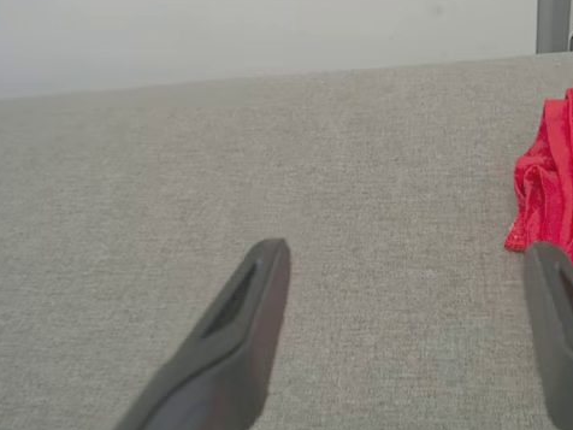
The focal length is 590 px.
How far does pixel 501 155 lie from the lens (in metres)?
0.31

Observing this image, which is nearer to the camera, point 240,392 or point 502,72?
point 240,392

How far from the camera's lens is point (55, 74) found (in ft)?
2.38

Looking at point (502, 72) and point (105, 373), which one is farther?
point (502, 72)

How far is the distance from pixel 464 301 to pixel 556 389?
172 millimetres

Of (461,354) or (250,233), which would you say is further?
(250,233)

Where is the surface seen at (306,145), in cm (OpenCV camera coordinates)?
(1.3, -4.2, 36.1)

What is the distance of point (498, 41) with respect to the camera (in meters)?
0.59

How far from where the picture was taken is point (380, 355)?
0.810 ft

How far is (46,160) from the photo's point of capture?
0.41 meters

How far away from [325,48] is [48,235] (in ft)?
1.26

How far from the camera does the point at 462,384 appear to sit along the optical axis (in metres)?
0.23

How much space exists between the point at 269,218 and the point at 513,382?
0.483ft

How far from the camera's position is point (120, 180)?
374 mm

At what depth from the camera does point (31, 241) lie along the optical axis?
349mm

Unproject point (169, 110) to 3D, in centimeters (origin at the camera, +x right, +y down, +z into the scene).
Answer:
(-8.1, -7.5, 43.8)

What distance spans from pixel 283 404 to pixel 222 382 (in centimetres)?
16.8

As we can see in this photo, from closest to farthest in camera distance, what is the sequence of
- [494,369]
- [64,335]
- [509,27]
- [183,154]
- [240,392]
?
[240,392], [494,369], [64,335], [183,154], [509,27]

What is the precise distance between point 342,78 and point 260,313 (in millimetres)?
356

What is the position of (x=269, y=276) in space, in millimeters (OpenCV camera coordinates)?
(-2, 10, 99)

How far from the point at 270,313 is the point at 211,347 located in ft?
0.04

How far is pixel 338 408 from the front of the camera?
0.24 meters

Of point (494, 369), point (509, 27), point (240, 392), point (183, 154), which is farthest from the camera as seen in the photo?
point (509, 27)
